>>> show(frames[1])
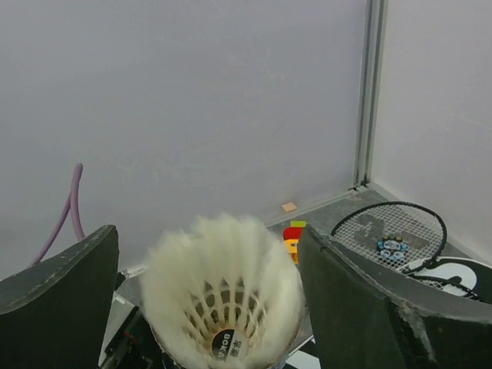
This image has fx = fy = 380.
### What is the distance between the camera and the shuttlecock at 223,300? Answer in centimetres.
17.1cm

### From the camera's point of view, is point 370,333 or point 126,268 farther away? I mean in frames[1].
Point 126,268

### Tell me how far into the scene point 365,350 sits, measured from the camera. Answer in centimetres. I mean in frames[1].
8.7cm

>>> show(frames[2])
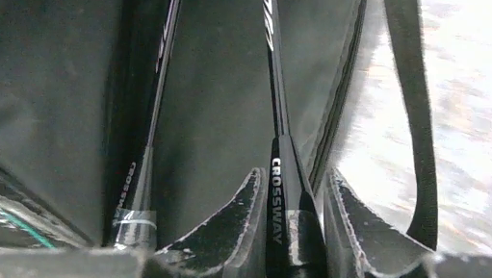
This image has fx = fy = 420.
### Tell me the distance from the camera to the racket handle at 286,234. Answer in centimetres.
12.1cm

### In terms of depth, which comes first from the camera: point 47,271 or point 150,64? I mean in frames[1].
Point 47,271

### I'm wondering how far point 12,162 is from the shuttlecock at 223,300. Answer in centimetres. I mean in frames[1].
63.1cm

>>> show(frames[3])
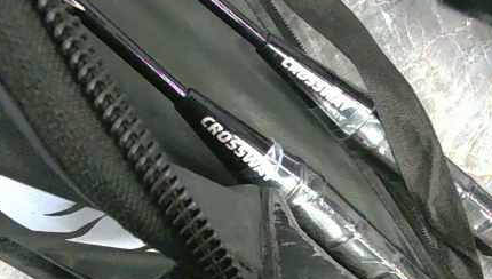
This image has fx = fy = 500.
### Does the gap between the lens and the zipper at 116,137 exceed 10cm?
No

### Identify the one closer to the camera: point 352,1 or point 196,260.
Point 196,260

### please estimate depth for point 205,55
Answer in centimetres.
20.4cm

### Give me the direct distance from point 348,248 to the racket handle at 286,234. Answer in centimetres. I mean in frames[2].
4.0cm

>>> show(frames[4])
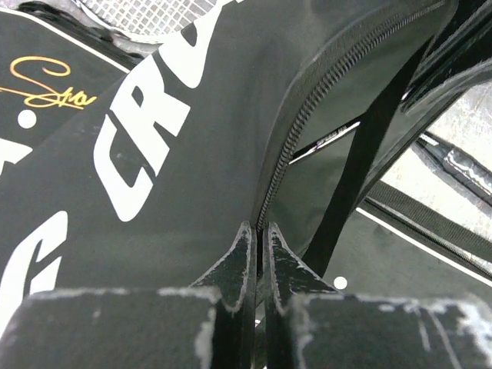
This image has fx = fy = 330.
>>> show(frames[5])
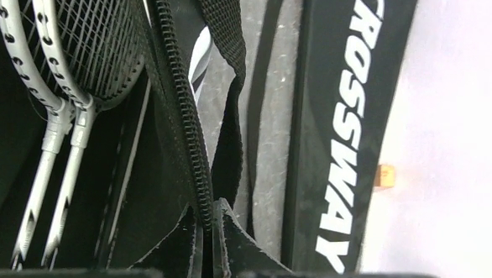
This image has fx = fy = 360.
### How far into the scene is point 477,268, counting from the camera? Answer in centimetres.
42.1cm

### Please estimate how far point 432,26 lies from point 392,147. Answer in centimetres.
18.2cm

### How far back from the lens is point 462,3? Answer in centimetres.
53.0cm

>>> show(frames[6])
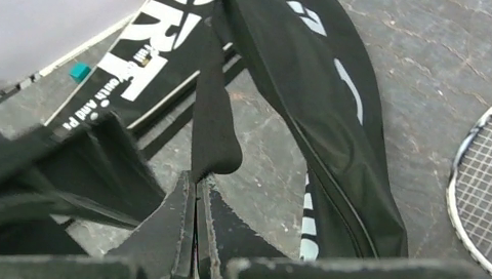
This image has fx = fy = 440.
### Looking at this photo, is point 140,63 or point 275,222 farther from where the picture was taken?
Point 140,63

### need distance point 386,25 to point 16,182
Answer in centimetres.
50.8cm

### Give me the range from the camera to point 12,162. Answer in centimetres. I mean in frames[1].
64.4cm

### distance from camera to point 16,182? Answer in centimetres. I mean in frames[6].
18.7cm

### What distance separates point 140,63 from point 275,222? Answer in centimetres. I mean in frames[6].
32.4cm

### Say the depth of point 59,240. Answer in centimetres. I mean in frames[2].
18.7cm

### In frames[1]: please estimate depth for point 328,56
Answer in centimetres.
81.3cm

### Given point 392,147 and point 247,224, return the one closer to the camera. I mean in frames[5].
Point 247,224

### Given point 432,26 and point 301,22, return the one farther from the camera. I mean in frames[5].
Point 432,26

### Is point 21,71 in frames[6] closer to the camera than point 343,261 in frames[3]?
No

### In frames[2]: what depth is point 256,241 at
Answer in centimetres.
10.1cm

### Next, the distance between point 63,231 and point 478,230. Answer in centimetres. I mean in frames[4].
38.4cm

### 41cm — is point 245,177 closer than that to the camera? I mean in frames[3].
Yes

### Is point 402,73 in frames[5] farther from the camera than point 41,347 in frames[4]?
Yes

